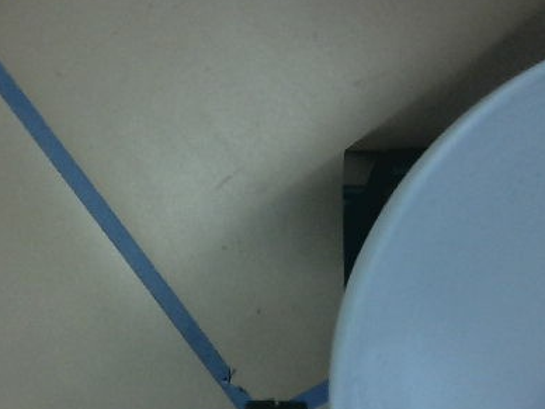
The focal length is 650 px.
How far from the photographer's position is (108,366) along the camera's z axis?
316mm

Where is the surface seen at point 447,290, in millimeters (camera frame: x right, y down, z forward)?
(59, 29, 225)

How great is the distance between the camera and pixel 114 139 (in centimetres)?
28.9

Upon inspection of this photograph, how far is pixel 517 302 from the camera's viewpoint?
23.5 centimetres

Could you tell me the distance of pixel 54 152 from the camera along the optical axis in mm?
293

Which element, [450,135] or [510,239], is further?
[510,239]

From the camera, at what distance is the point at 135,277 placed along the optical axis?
0.996ft

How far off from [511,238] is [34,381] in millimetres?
237

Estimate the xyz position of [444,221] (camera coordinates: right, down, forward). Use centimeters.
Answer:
(5.6, 0.5, 21.6)

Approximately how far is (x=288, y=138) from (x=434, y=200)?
0.088 meters

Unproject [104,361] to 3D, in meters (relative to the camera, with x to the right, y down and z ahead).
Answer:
(-0.083, 0.078, 0.316)

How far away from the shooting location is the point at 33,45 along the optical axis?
0.283 m

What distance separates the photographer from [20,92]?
28.9cm

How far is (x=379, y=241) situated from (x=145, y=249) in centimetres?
13.9

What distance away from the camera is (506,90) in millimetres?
197

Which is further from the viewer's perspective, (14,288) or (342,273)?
(14,288)

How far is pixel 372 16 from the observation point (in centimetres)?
26.5

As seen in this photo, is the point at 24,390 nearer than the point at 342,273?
No

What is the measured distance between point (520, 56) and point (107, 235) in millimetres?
192

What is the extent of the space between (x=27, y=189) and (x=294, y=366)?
15.0cm

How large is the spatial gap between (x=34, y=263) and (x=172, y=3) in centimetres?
13.9

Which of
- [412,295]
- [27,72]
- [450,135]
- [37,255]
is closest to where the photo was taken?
[450,135]

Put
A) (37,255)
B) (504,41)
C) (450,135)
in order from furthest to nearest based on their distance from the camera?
(37,255) → (504,41) → (450,135)
